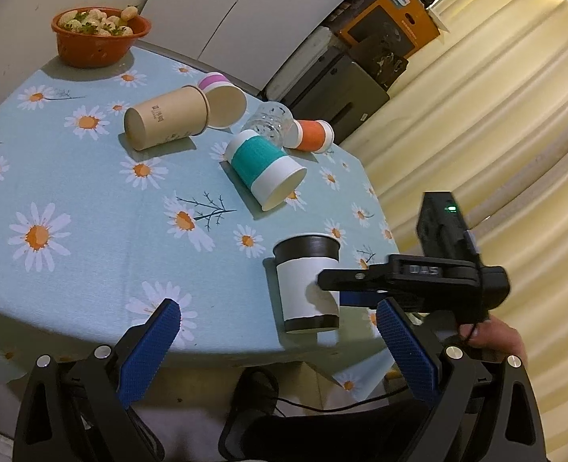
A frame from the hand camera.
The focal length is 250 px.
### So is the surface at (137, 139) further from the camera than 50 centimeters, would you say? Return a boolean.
False

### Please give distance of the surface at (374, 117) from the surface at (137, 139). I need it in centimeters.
130.9 centimeters

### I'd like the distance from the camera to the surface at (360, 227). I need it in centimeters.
47.9 centimeters

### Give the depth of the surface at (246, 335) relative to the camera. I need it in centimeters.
21.5 centimeters

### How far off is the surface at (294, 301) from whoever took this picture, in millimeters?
219 millimeters

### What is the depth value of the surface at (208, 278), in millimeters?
221 millimeters

